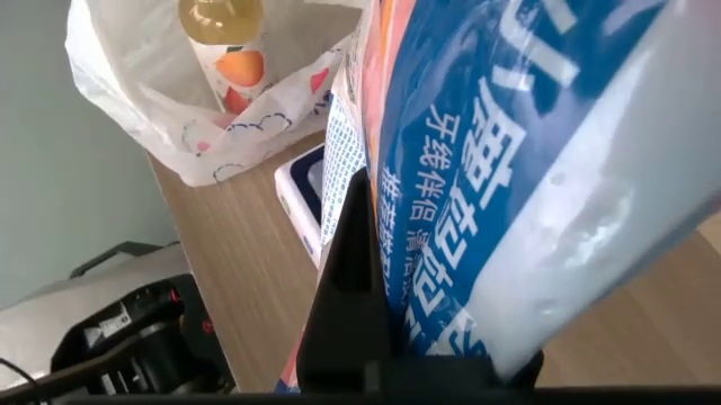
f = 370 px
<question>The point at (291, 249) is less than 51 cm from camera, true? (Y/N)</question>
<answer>Y</answer>
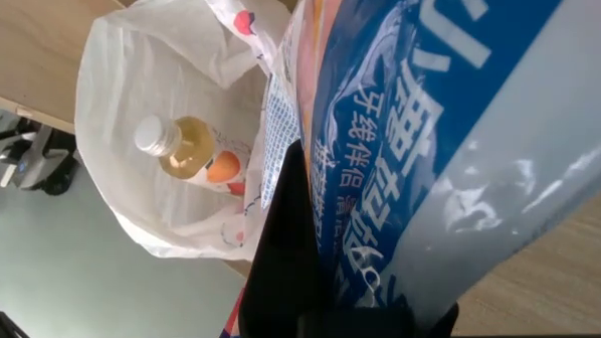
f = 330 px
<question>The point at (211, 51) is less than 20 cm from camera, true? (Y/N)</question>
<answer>N</answer>
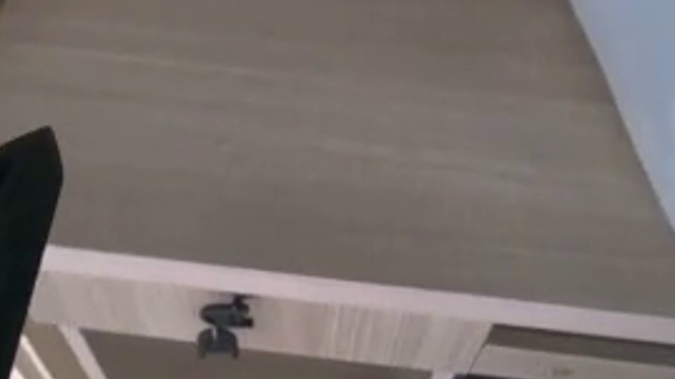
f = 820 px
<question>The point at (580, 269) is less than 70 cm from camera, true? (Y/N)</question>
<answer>Y</answer>
